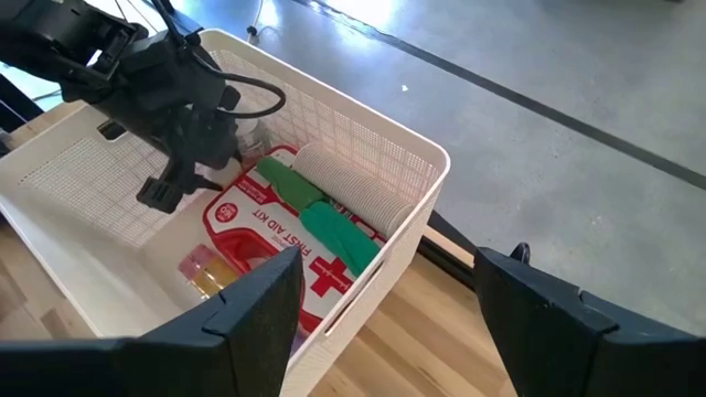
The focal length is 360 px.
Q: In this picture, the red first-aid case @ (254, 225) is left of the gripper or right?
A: left
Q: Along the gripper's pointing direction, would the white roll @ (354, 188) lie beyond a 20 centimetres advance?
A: yes
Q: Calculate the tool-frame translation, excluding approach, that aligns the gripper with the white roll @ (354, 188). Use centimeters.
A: left by 2.0 centimetres; down by 8.7 centimetres
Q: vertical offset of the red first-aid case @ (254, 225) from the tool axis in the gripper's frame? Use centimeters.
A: down by 14.1 centimetres
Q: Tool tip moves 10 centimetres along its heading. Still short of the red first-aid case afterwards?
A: yes
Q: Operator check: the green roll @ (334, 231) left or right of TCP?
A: left
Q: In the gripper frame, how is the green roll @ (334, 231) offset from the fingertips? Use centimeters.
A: left by 4.3 centimetres; down by 13.0 centimetres; forward by 28.3 centimetres
